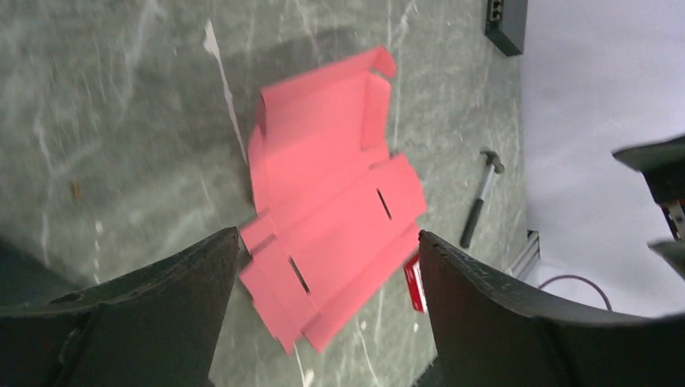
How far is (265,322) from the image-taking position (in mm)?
246

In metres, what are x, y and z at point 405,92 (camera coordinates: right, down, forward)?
(0.072, -0.117, 0.393)

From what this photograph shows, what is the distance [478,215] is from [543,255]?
15.13 inches

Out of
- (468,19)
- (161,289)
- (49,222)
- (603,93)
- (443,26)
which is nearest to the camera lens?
(161,289)

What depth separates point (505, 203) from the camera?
0.63 m

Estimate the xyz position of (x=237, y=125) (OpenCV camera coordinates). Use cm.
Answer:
(-7.5, -5.1, 25.2)

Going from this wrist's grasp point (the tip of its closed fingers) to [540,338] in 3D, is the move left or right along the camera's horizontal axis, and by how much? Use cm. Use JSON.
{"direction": "right", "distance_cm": 3.9}

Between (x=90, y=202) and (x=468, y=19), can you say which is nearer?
(x=90, y=202)

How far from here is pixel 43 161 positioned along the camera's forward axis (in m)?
0.18

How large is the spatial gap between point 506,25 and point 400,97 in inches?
10.95

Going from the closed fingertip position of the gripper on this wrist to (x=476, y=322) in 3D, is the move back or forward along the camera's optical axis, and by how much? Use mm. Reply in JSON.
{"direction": "back", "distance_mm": 66}

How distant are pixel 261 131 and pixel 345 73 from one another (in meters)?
0.08

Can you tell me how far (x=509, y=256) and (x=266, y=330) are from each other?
543mm

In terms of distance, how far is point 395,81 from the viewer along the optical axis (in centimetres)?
37.9

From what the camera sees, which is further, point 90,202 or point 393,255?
point 393,255

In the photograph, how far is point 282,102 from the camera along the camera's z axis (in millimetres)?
223

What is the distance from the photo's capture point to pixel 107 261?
0.654 feet

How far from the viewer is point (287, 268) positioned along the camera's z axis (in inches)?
11.23

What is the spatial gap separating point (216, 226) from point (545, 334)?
0.23 metres

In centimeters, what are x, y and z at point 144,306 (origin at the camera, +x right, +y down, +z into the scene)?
(-4.4, 2.5, 7.7)

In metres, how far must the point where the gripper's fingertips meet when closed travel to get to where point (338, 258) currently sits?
0.17

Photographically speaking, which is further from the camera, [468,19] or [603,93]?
[603,93]

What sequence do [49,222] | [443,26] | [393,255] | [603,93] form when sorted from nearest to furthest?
[49,222]
[393,255]
[443,26]
[603,93]

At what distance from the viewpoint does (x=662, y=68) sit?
0.56 meters

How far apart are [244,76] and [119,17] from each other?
8.1 centimetres

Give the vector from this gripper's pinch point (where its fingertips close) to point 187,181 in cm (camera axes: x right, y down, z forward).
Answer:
(-9.5, -2.7, 8.0)

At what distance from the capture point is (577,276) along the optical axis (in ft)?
2.47
